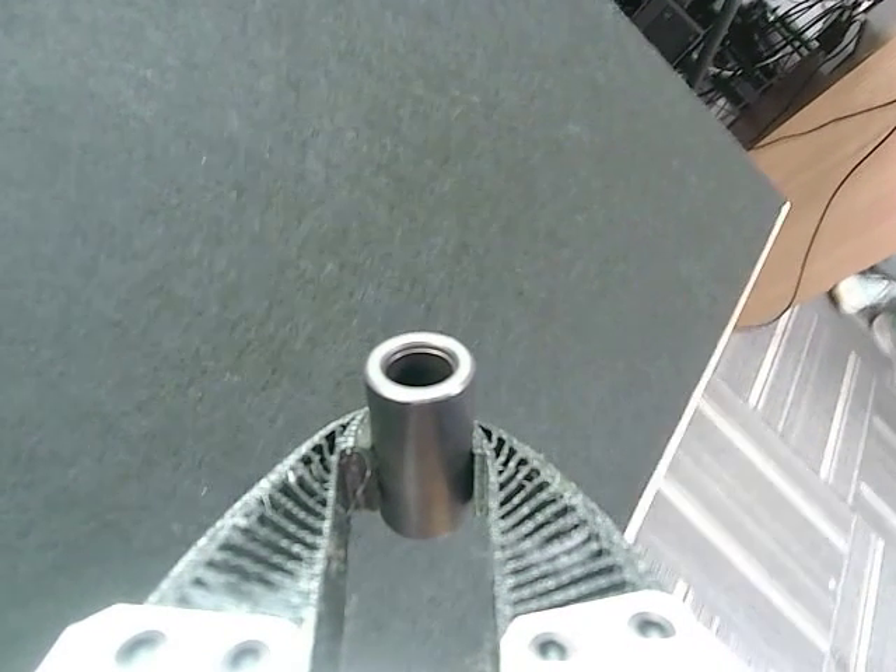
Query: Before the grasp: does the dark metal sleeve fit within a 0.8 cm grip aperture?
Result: No.
